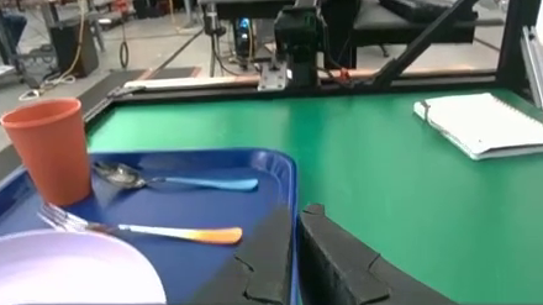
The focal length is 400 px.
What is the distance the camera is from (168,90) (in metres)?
0.688

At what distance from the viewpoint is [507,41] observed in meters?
0.682

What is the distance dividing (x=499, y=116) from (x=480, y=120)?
0.088ft

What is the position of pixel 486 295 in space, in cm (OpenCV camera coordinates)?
(15.5, 10.3, 29.2)

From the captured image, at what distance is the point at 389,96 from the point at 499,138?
182 millimetres

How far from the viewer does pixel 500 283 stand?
0.301 metres

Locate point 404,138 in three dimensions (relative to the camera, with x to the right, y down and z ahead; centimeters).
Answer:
(16.1, -1.7, 49.3)

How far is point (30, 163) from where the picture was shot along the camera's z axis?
1.345 feet

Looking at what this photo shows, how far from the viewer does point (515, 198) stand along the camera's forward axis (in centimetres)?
38.3

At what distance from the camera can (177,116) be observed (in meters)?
0.602

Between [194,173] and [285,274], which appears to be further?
[194,173]

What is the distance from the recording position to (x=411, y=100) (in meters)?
0.591

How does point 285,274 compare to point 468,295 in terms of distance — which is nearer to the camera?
point 285,274

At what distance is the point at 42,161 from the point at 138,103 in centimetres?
27.2

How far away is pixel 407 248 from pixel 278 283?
30.2 cm

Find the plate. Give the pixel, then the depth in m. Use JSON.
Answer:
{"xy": [19, 278], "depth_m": 0.319}

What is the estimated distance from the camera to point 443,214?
371 mm

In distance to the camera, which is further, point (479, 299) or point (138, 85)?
point (138, 85)

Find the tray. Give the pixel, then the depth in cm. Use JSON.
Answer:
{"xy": [270, 178], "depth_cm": 43.6}
